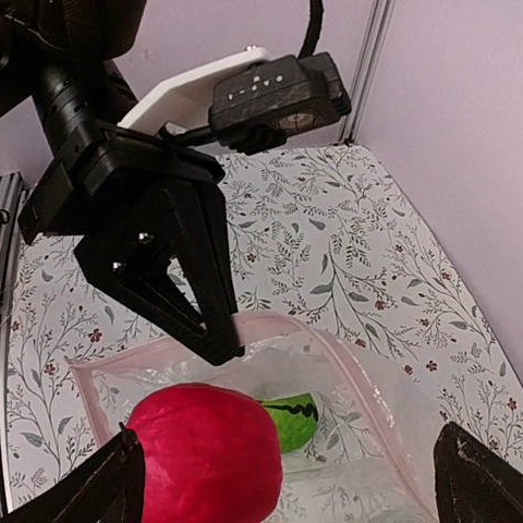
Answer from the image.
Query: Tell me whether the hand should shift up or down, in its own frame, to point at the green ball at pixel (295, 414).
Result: down
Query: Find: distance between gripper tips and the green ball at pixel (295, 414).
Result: about 0.307 m
